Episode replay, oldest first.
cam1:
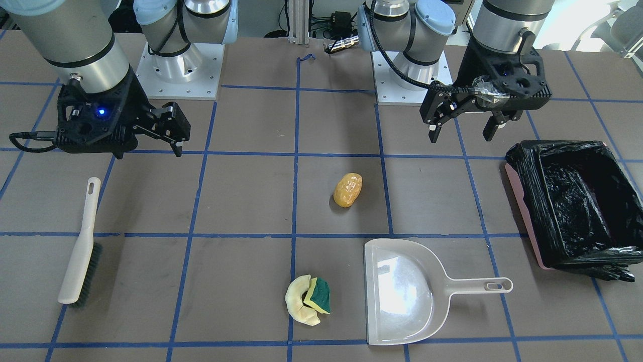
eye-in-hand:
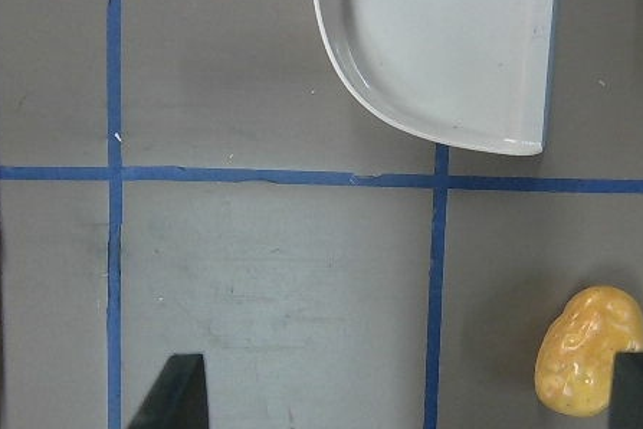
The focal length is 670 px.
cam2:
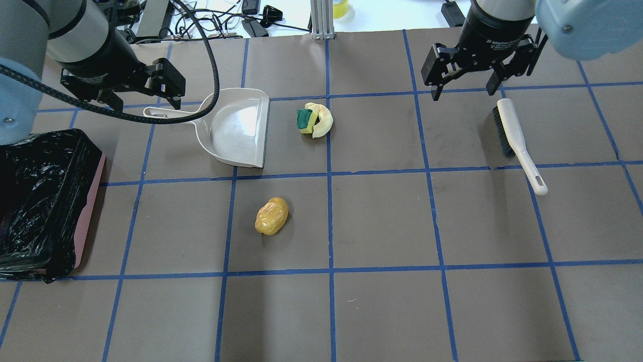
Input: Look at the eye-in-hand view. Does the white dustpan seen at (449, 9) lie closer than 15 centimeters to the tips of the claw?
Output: no
